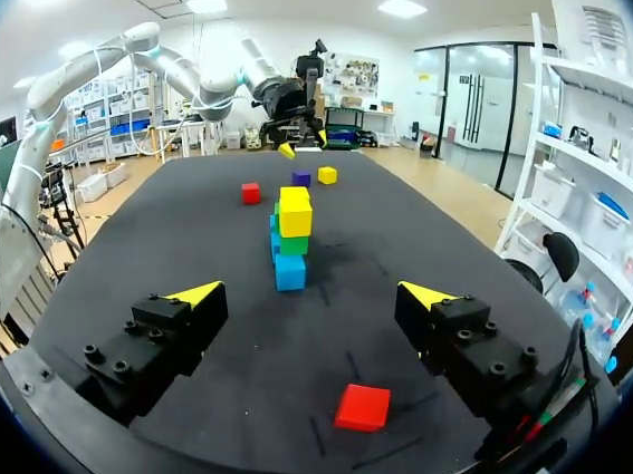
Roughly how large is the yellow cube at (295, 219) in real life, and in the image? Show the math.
Actual span ≈ 4.0 cm
Edges: (295, 197), (295, 237)
Span in the image = 237 − 197 = 40 px
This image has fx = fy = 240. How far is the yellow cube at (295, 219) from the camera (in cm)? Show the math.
Depth = focal length × actual span / span in the image = 240 × 4.0 / 40 = 24.0 cm
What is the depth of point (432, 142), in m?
4.17
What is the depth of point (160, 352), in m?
0.04
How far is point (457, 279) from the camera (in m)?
0.26
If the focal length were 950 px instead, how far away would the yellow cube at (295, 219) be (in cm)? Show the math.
Depth = focal length × actual span / span in the image = 950 × 4.0 / 40 = 95.0 cm
